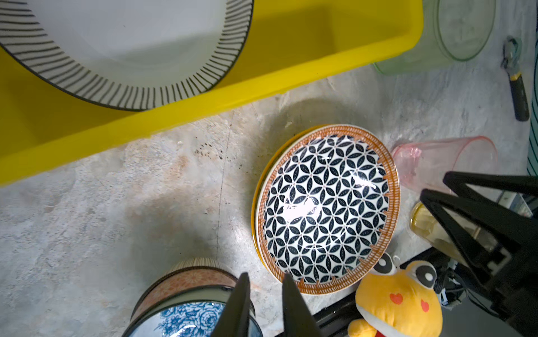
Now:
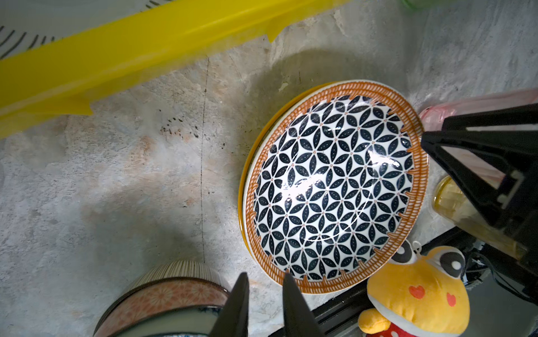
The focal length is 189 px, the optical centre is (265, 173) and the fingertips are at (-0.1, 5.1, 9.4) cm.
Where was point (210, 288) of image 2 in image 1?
[227, 277]
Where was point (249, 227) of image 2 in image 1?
[259, 230]
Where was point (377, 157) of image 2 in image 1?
[360, 182]
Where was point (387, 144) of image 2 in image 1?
[367, 171]
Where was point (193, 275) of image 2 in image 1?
[215, 266]
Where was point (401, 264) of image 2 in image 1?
[383, 274]
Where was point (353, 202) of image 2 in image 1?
[342, 217]
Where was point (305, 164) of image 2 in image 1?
[303, 184]
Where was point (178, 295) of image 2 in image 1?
[206, 277]
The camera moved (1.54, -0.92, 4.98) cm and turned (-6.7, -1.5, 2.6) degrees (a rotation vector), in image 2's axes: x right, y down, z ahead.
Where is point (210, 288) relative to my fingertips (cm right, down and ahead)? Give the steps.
Match in image 1: (227, 277)
Lens distortion: small
Corrected for the turn = (227, 277) rotated by (6.7, 1.5, -2.6) degrees = (238, 251)
Disparity in y = 251 - 288 = -37 px
Pixels from centre = 251 - 173 = 78 px
Depth = (focal length × move down - pixels from centre × move ahead) / disparity = (189 × (-0.92) - 78 × 4.98) / (-37) = (-173.88 - 388.44) / (-37) = -562.32 / (-37) = 15.2 cm
Right of the camera ≈ -4.4 cm
Down from the camera ≈ 8.6 cm
From the fingertips = (right, down, depth) - fingertips = (-4.4, 8.6, 15.2) - (-0.1, 5.1, 9.4) = (-4.3, 3.5, 5.8) cm
Between the fingers? no
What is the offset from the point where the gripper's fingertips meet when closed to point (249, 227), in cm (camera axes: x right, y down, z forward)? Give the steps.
Match in image 1: (259, 230)
Lens distortion: small
Corrected for the turn = (259, 230) rotated by (6.7, 1.5, -2.6) degrees = (266, 207)
Disparity in y = 207 - 227 = -20 px
Pixels from centre = 207 - 173 = 34 px
Depth = (focal length × move down - pixels from centre × move ahead) / disparity = (189 × (-0.92) - 34 × 4.98) / (-20) = (-173.88 - 169.32) / (-20) = -343.2 / (-20) = 17.2 cm
Right of the camera ≈ -1.4 cm
Down from the camera ≈ 4.5 cm
From the fingertips = (right, down, depth) - fingertips = (-1.4, 4.5, 17.2) - (-0.1, 5.1, 9.4) = (-1.3, -0.6, 7.8) cm
Between the fingers? no
